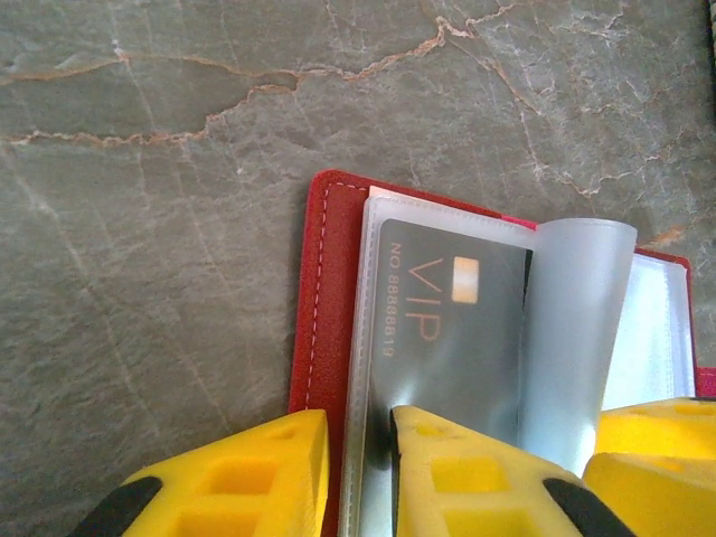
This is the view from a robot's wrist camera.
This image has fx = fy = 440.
**What left/right and up/down correction puts the dark VIP card at (448,324) dead ahead of the jaws, in cm?**
right: 2.1, then up: 1.5

**After going 3 centimeters forward, am I still short of the card holder at (328,291)?**
No

**Find how much the card holder at (328,291) is above or below the end effector axis, per the wrist camera. Measure in cm.**
up: 2.6

**How much reach is still needed along the approach axis to get level with the dark VIP card at (448,324), in cm? Just the number.**
1.9

**What's the sideways correction so the jaws line up with the card holder at (328,291), in cm?**
left: 0.7

